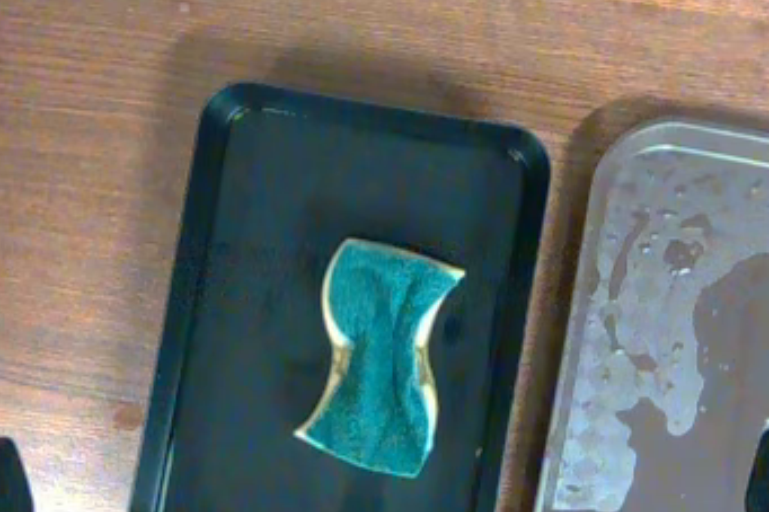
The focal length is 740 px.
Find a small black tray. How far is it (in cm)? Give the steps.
Position in the image: (237, 262)
Opposite edges: (164, 332), (513, 390)
Size in the image = √((513 − 164)² + (390 − 332)²) = 354 px
Actual size ≈ 19.8 cm
Distance = focal length × actual size / size in the image = 740 × 19.8 / 354 = 41.4 cm
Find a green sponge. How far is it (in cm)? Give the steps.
Position in the image: (386, 357)
Opposite edges: (358, 468), (400, 246)
Size in the image = √((400 − 358)² + (468 − 246)²) = 226 px
Actual size ≈ 12.0 cm
Distance = focal length × actual size / size in the image = 740 × 12.0 / 226 = 39.3 cm
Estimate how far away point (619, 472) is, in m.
0.41
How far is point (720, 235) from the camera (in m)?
0.42
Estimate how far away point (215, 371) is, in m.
0.42
